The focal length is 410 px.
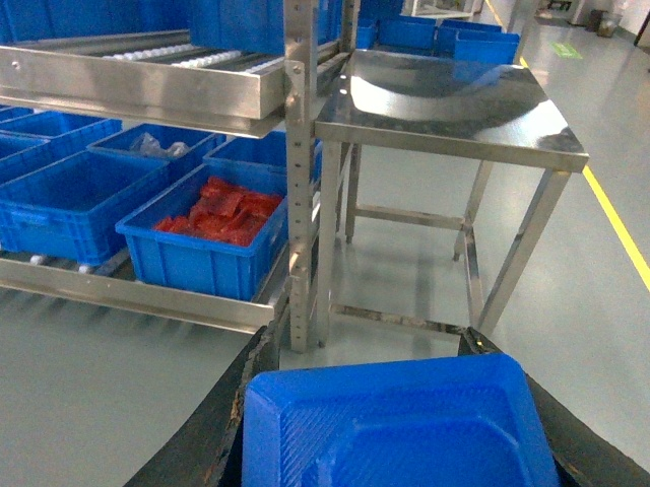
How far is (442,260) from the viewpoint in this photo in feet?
5.738

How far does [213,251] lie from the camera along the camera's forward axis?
950mm

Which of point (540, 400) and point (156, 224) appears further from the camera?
point (156, 224)

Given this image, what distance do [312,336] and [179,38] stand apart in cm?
100.6

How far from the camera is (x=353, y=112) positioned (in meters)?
0.905

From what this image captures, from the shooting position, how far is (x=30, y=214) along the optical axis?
3.369 feet

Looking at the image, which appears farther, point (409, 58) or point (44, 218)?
point (409, 58)

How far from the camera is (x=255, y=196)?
1278 mm

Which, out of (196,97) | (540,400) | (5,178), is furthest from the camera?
(5,178)

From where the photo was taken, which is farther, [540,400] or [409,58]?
[409,58]

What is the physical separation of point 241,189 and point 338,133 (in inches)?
22.79

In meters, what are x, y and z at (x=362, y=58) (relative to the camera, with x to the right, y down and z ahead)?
(0.085, -0.605, 1.257)

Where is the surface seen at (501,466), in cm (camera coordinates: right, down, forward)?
(2.4, 3.0, 5.8)

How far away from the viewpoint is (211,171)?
135.8cm

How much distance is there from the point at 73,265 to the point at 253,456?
131.5 cm

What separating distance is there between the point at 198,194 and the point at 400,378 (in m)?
1.345

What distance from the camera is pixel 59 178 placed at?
1288 mm

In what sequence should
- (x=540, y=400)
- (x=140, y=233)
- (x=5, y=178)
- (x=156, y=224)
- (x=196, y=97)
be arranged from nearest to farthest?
(x=540, y=400), (x=196, y=97), (x=140, y=233), (x=156, y=224), (x=5, y=178)

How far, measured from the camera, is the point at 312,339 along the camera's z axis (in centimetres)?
138.0

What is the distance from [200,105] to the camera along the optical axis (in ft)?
2.214

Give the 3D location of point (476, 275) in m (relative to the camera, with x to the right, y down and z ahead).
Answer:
(0.484, 0.073, 1.396)

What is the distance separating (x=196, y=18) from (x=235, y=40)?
0.371 ft

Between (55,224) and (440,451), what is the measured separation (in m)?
1.229
